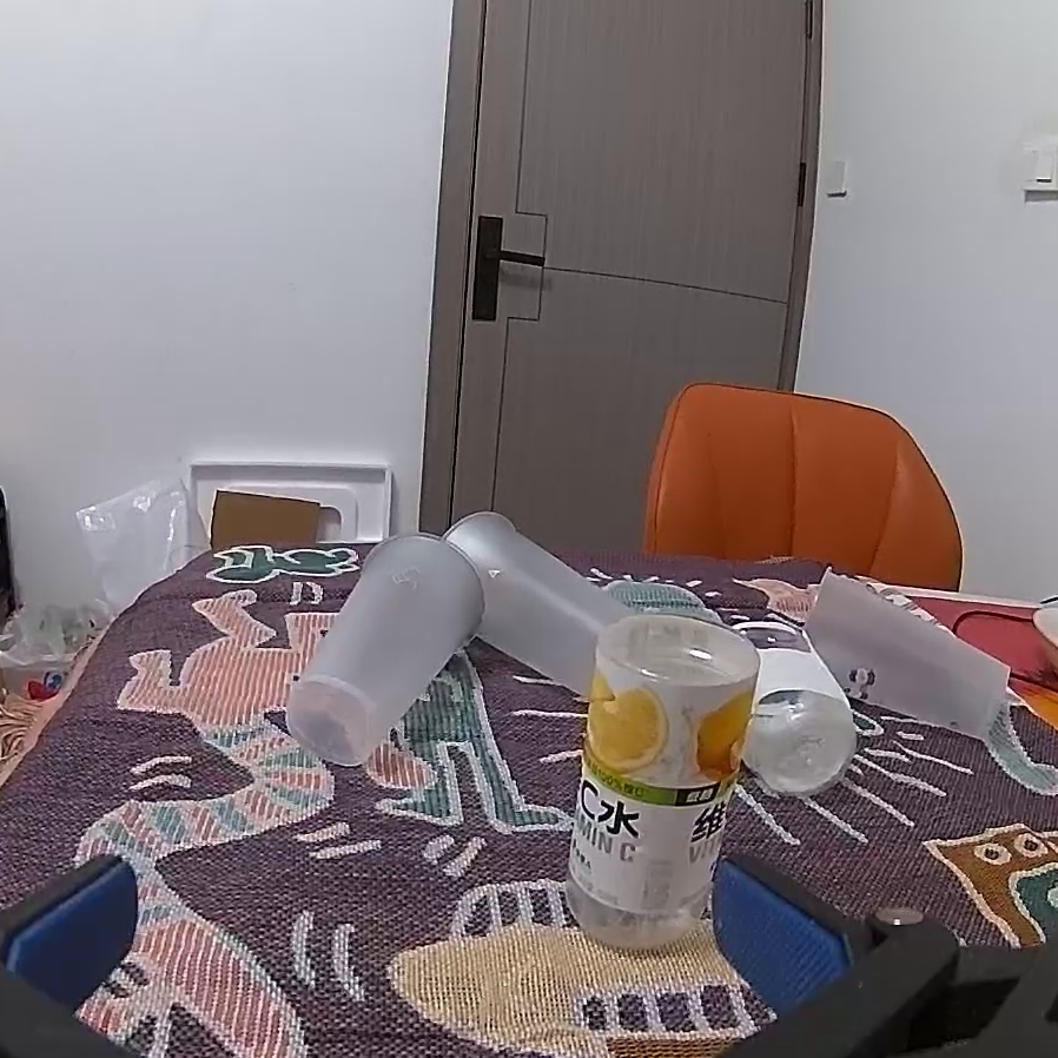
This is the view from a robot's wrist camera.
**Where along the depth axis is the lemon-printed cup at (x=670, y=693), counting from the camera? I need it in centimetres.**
27.9 cm

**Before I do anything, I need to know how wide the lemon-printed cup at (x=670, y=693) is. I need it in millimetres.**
54 mm

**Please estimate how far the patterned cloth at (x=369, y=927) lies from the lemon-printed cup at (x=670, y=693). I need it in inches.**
5.9 in

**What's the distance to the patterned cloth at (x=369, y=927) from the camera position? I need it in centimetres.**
33.5 cm

